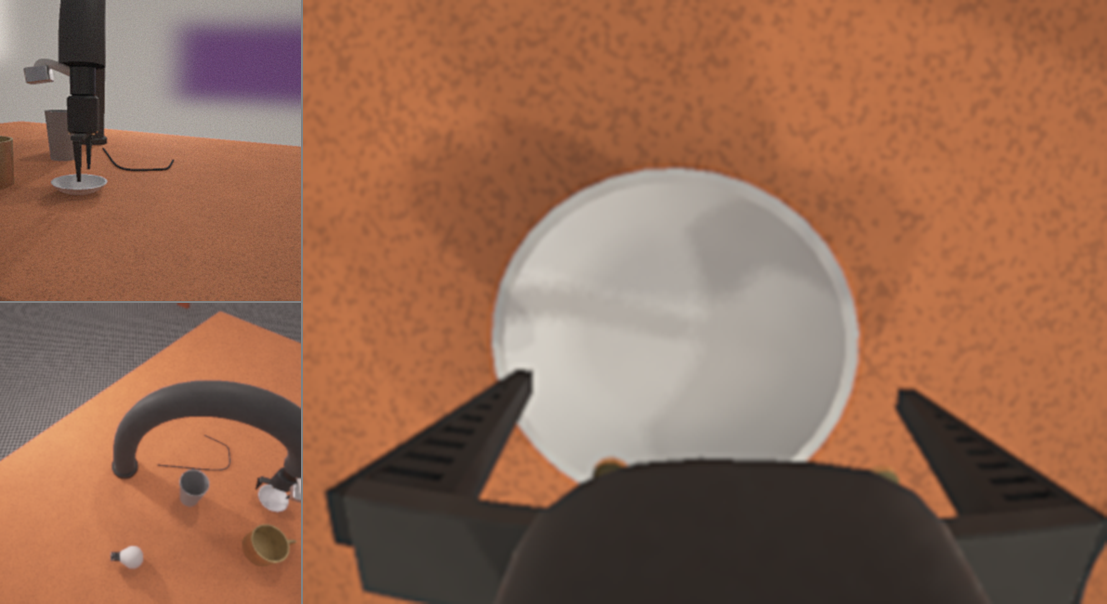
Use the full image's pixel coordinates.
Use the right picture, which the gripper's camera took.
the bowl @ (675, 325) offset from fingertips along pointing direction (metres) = 0.021
